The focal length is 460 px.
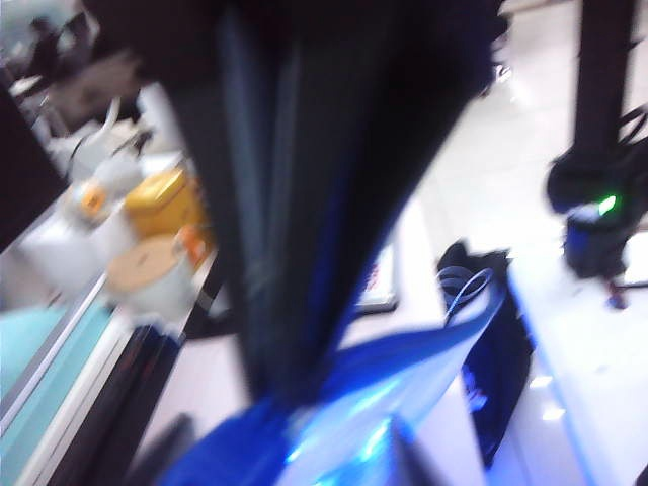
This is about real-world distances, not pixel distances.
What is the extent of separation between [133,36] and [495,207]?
241.3cm

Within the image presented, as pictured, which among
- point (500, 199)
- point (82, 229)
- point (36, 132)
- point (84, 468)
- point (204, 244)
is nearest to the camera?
point (84, 468)

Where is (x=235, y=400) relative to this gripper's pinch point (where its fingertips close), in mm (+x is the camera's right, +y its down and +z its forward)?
(-91, 123, 379)

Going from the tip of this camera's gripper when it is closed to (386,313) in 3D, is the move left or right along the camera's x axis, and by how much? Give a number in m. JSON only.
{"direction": "right", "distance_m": 0.071}

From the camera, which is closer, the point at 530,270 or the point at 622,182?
the point at 622,182

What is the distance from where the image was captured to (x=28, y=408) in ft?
1.31

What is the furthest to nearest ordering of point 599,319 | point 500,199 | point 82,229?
1. point 500,199
2. point 82,229
3. point 599,319

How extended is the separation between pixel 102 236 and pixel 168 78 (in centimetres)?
58.9

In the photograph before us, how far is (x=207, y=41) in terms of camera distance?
0.279 feet

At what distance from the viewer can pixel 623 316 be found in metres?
0.48

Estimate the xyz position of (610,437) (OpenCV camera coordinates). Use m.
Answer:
(0.230, 0.161, 0.382)

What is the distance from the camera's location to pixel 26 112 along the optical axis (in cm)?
52.6

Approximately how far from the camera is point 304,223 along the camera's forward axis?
0.239ft

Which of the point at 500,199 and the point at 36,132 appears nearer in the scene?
the point at 36,132

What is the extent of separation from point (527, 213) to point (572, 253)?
1.90 meters

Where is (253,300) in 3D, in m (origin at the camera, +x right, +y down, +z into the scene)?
(-0.013, 0.009, 0.073)

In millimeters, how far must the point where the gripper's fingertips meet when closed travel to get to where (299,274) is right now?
39

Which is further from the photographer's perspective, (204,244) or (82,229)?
(204,244)

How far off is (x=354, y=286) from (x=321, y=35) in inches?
1.70

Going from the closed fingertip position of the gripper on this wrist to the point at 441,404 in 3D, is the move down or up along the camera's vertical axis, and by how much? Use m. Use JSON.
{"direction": "down", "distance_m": 0.106}

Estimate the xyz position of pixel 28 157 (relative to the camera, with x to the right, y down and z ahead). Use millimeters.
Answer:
(-342, -98, 520)

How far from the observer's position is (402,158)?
0.09 metres

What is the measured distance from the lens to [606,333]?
468 mm

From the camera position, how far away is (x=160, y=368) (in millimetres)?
517

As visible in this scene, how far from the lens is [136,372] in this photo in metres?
0.49

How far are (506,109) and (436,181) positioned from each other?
3.473 feet

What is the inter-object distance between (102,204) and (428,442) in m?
0.50
